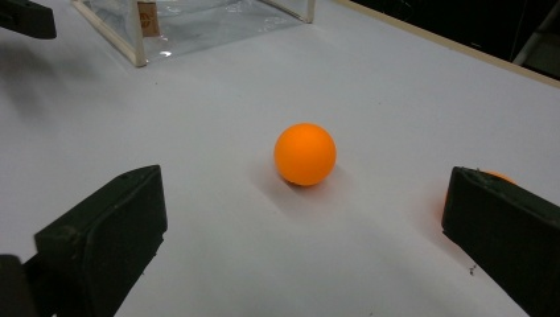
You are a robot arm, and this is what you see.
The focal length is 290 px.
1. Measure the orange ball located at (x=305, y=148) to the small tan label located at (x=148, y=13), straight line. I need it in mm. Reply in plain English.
Looks like 209 mm.
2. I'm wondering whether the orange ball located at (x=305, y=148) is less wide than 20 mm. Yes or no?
no
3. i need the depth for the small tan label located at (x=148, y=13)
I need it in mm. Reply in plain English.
That's 263 mm.
